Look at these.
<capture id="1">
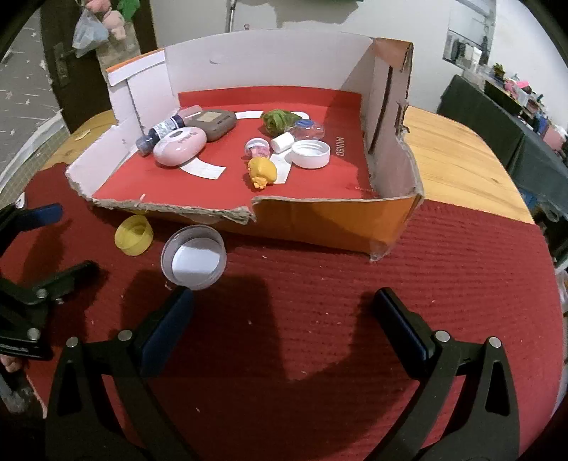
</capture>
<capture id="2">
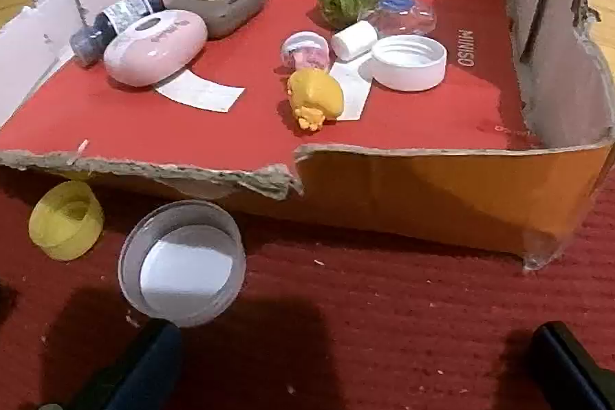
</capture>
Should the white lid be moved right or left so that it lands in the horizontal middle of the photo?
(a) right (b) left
a
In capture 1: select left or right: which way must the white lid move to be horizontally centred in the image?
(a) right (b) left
a
